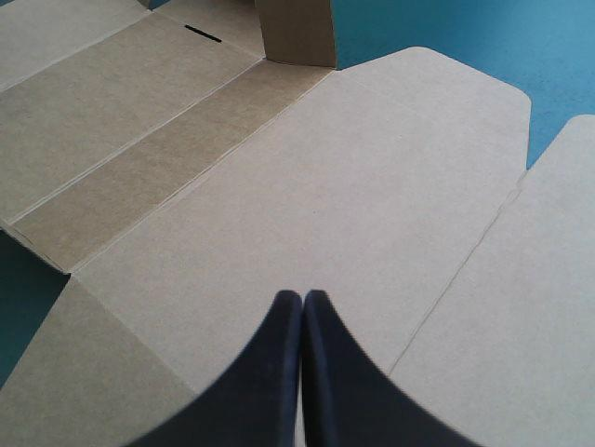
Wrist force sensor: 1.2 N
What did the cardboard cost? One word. Unknown
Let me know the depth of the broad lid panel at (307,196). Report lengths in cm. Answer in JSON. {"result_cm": 34.4}
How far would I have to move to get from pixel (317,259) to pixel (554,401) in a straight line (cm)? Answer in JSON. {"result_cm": 15.2}
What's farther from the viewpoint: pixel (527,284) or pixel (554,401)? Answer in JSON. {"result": "pixel (527,284)"}
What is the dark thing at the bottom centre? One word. Gripper
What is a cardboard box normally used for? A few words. Packing and storing things
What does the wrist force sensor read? The wrist force sensor reads 1.2 N.
